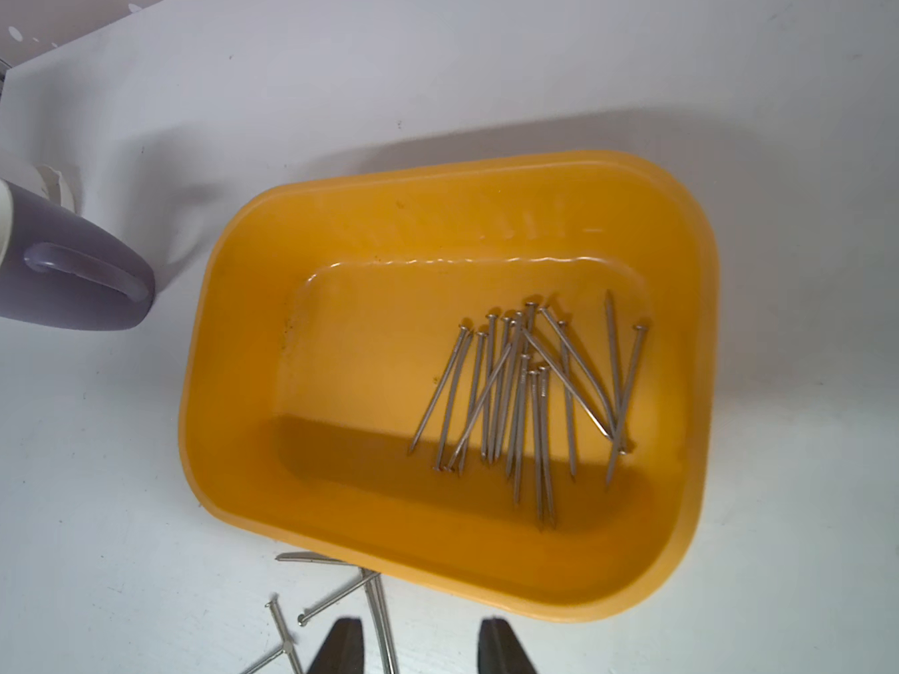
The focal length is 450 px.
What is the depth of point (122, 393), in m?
0.362
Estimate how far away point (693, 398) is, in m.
0.149
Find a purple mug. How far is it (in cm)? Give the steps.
Position in the image: (32, 263)
Endpoints: (37, 323), (63, 209)
Apparent size = sqrt((63 - 37)^2 + (323 - 209)^2) = 117 px
True size ≈ 7.3 cm
Distance from the camera = focal length * true size / apparent size = 450 * 7.3 / 117 = 28.1 cm
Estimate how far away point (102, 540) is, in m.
0.348
